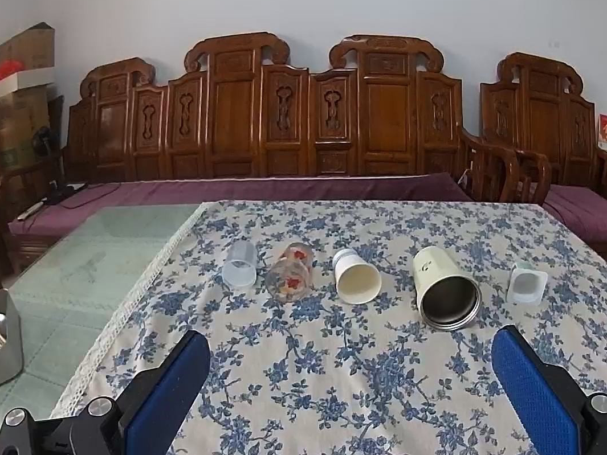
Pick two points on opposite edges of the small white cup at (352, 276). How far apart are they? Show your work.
True size ≈ 6.8 cm
Opposite edges: (335, 279), (378, 272)
Size in pixels = sqrt((378 - 335)^2 + (279 - 272)^2) = 44 px
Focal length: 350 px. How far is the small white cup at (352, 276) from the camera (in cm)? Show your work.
Distance from the camera = focal length * true size / size in pixels = 350 * 6.8 / 44 = 54.1 cm
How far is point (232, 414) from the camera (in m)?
0.344
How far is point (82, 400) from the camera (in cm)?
31.3
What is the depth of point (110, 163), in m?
1.522
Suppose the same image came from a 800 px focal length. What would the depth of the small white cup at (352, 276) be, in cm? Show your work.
Distance from the camera = focal length * true size / size in pixels = 800 * 6.8 / 44 = 123.6 cm
